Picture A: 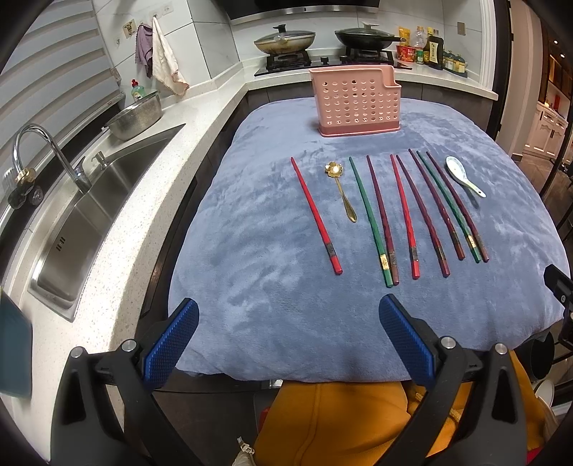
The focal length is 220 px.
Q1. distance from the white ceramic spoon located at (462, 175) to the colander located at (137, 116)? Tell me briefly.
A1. That's roughly 958 mm.

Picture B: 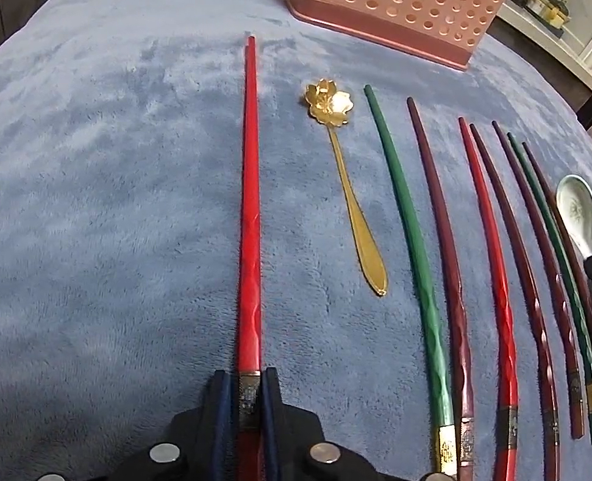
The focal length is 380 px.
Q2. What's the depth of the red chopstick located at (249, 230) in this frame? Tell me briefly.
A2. Roughly 141 mm from the viewpoint.

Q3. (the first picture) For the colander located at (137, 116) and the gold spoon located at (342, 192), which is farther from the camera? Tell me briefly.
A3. Looks like the colander.

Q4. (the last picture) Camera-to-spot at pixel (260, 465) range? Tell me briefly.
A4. Around 100 mm.

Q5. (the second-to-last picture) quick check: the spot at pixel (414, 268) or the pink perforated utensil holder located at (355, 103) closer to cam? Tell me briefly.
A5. It's the spot at pixel (414, 268).

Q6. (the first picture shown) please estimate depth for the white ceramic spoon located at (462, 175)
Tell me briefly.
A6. The depth is 285 mm.

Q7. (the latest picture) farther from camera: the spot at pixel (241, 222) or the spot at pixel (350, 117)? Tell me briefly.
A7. That would be the spot at pixel (350, 117).

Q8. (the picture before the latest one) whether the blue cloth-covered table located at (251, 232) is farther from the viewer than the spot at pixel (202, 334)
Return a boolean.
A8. true

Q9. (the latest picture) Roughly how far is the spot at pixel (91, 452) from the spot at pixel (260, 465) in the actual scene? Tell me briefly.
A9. Straight line: 54 mm.

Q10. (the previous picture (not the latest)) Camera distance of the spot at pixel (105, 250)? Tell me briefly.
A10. 263 mm or so.

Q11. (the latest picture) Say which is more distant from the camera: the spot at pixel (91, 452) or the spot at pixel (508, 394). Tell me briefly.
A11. The spot at pixel (508, 394) is more distant.

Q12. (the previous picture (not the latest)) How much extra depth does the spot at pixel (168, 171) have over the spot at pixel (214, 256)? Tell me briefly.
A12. Roughly 82 mm farther from the camera.

